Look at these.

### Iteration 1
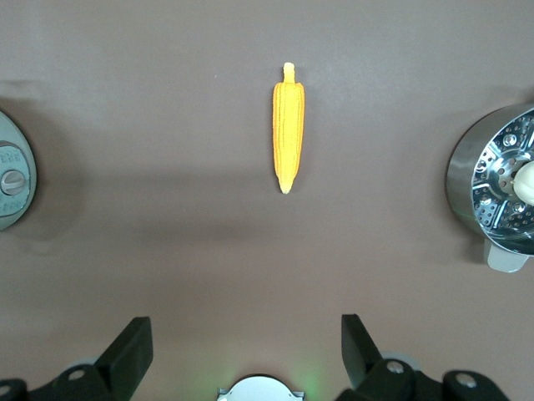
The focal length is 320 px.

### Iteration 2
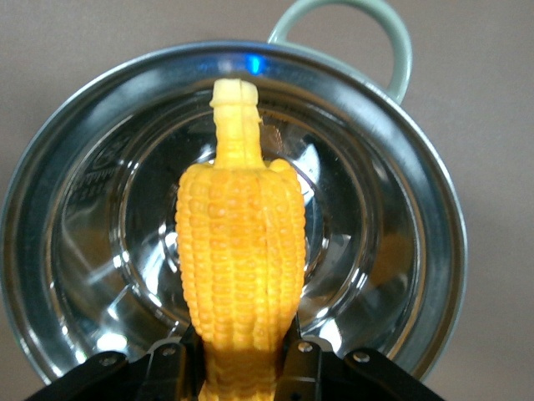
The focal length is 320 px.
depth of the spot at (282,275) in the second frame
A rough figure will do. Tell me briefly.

Around 5 in.

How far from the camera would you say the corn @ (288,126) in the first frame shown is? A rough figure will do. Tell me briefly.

About 20 in from the camera.

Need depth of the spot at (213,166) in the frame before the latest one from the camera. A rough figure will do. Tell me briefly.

Around 22 in.

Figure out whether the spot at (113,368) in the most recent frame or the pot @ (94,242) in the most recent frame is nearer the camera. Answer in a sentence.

The spot at (113,368) in the most recent frame is closest.

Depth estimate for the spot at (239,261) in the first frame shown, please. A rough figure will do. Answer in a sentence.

It's about 24 in away.

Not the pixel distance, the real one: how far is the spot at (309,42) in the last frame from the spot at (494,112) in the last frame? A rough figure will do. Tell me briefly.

Best guess: 7 in.

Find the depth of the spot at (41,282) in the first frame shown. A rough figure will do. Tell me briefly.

25 in.

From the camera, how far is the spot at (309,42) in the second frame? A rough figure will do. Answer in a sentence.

I'd estimate 10 in.

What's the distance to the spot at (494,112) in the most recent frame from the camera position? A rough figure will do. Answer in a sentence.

It's roughly 11 in from the lens.

